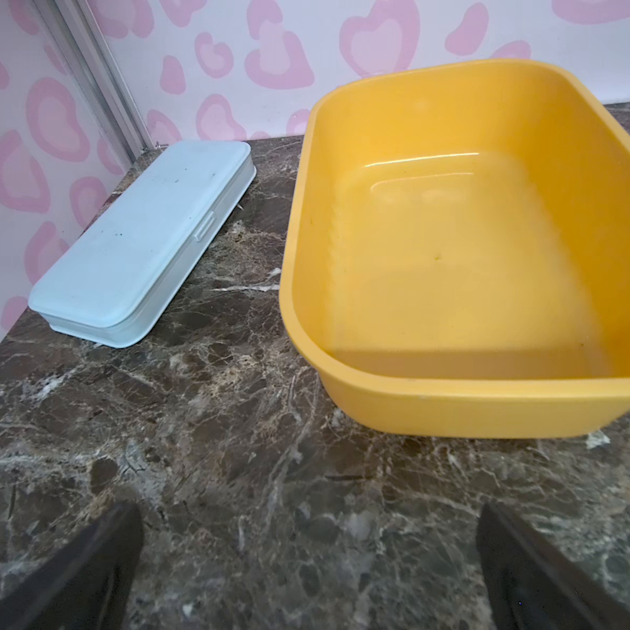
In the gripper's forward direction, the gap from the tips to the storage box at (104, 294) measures 15 cm.
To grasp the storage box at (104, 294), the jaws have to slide left.
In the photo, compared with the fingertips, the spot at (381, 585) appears lower.
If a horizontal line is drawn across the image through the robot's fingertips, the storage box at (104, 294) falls above it.
